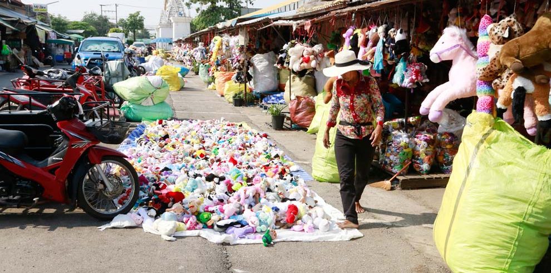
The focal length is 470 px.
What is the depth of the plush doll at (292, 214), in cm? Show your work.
Endpoints: (293, 204), (288, 224)
Physical span ≈ 22.1 cm
Span in pixels = sqrt((293 - 288)^2 + (224 - 204)^2) = 21 px
Distance from the camera = focal length * physical span / span in pixels = 470 * 22.1 / 21 = 494.6 cm
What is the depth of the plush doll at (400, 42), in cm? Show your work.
Endpoints: (398, 29), (404, 54)
Physical span ≈ 34.4 cm
Span in pixels = sqrt((404 - 398)^2 + (54 - 29)^2) = 26 px
Distance from the camera = focal length * physical span / span in pixels = 470 * 34.4 / 26 = 621.8 cm
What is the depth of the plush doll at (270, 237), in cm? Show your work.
Endpoints: (269, 229), (269, 246)
Physical span ≈ 16.5 cm
Span in pixels = 246 - 229 = 17 px
Distance from the camera = focal length * physical span / span in pixels = 470 * 16.5 / 17 = 456.2 cm
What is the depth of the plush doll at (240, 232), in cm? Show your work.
Endpoints: (226, 232), (255, 230)
Physical span ≈ 29.8 cm
Span in pixels = sqrt((255 - 226)^2 + (232 - 230)^2) = 29 px
Distance from the camera = focal length * physical span / span in pixels = 470 * 29.8 / 29 = 483.0 cm
